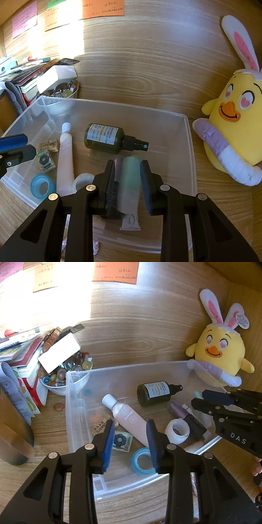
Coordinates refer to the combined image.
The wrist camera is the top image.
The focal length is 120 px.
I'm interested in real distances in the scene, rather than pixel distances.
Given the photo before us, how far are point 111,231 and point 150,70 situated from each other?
276mm

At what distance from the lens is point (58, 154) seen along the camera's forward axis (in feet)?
0.61

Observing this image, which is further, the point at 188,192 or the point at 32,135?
the point at 32,135

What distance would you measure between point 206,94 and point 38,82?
36.7 centimetres

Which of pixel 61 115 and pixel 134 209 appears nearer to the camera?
pixel 134 209

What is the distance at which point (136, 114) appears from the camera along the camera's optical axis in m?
0.17

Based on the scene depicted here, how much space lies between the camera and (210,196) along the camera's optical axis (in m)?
0.15

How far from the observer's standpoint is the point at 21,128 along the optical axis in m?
0.15

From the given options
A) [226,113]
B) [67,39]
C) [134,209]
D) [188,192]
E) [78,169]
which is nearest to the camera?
[188,192]

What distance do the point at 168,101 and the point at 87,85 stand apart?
0.20 m

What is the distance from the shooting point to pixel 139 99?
277mm

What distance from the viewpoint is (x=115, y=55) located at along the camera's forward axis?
218 mm

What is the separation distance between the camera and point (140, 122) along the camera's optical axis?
0.601 feet

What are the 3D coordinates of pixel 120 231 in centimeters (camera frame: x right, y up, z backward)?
(-1.2, -12.3, -11.6)

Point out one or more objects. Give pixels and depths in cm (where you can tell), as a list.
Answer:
- clear plastic bin (189, 151)
- pink tube (64, 159): 16.7 cm
- yellow plush chick (249, 124)
- teal-capped white tube (130, 181): 14.3 cm
- dark spray bottle (106, 138): 16.9 cm

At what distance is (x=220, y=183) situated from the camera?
15.9 cm

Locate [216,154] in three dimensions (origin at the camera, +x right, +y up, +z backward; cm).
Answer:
(10.8, -2.9, -12.7)

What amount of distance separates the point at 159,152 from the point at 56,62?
11.13 inches
